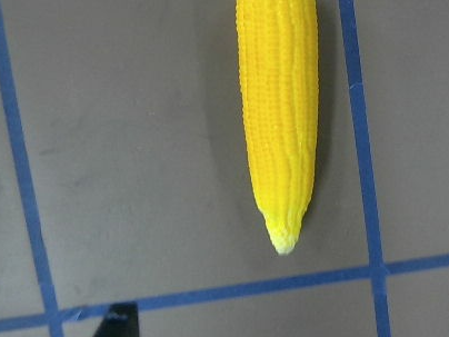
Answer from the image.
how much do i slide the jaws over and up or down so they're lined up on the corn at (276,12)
0.1 cm to the left, 10.9 cm up
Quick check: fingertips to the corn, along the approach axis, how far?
15.7 cm
